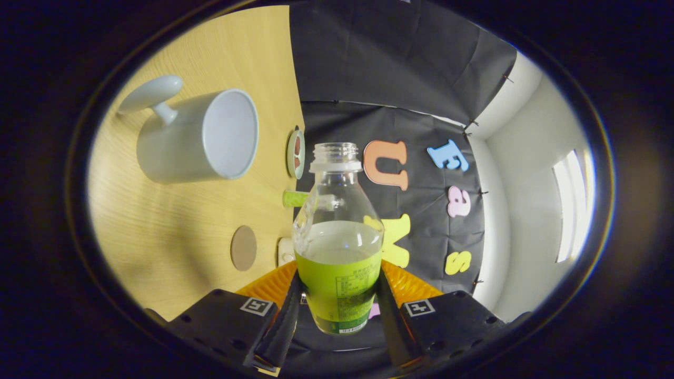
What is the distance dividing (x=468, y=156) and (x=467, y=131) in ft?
1.29

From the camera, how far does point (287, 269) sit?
0.12 m

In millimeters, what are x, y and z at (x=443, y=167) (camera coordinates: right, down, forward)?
(710, -202, 1019)

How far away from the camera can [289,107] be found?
1.804 feet

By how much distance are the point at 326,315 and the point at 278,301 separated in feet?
0.19

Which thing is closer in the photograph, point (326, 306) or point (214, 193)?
point (326, 306)

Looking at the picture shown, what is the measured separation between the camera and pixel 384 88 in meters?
0.84

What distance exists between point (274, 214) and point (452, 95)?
1443 mm

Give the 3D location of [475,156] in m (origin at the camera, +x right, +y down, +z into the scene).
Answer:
(1.244, -0.394, 1.176)

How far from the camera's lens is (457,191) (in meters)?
1.00

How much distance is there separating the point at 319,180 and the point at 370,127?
96.8 centimetres

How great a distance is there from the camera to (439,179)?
99.6cm

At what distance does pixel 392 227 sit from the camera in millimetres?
881

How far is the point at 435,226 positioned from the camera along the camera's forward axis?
3.030ft

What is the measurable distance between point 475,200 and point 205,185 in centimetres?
150.7

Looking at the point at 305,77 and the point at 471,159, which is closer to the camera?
the point at 305,77

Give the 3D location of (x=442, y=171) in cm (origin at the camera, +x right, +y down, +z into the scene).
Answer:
(69.3, -17.0, 101.2)

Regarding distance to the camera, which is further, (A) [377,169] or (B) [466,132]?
(B) [466,132]

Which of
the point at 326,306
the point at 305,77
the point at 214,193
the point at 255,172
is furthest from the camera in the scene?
the point at 305,77

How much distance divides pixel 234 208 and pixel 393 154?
0.90 m

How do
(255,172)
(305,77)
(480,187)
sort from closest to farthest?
(255,172)
(305,77)
(480,187)

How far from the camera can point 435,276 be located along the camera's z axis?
0.85 metres

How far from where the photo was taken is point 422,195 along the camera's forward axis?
0.95m
